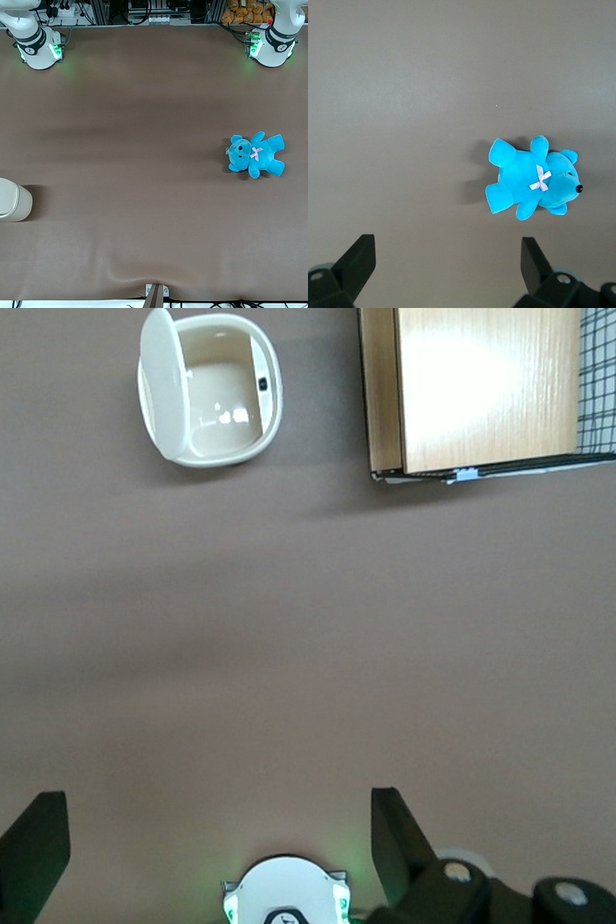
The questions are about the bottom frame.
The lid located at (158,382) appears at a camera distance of 44.7 centimeters.
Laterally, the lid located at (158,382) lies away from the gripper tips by 7.8 centimeters left.
